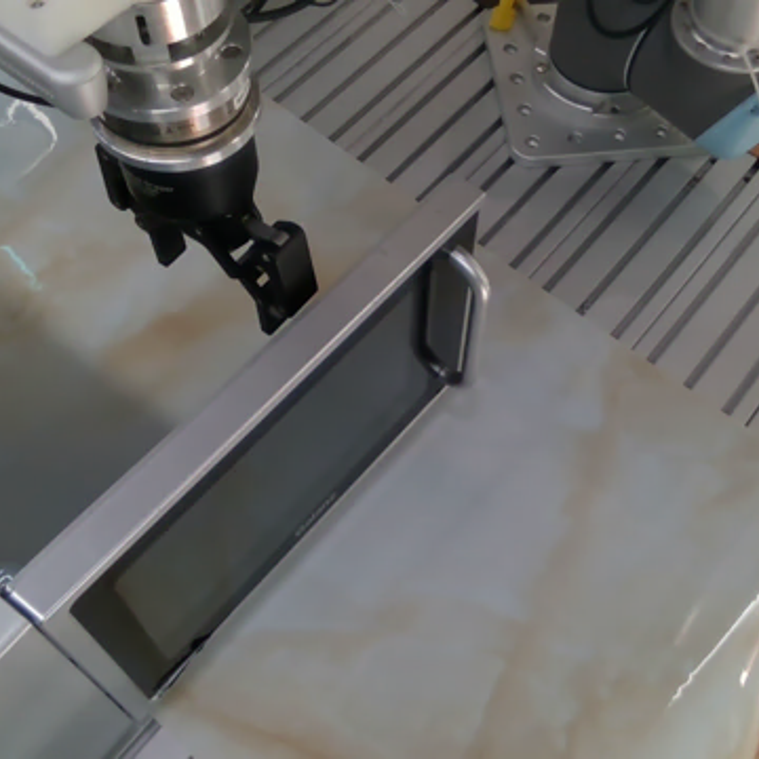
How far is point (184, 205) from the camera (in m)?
0.524
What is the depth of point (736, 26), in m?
0.797
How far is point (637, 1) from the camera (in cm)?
89.6
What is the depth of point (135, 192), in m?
0.531
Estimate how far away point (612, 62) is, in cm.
93.6
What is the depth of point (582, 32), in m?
0.945
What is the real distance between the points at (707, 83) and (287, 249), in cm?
48.5
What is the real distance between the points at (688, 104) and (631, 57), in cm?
7.4
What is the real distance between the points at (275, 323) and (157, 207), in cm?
12.0
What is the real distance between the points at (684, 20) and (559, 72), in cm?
18.2
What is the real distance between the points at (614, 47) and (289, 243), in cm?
51.5
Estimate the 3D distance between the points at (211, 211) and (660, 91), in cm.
53.8
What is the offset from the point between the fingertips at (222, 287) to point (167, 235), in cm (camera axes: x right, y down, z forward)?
-3.5, -3.4, -0.8
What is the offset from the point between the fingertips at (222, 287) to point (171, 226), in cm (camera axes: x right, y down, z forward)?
-3.2, -3.9, -1.0
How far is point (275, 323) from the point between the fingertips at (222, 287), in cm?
5.6
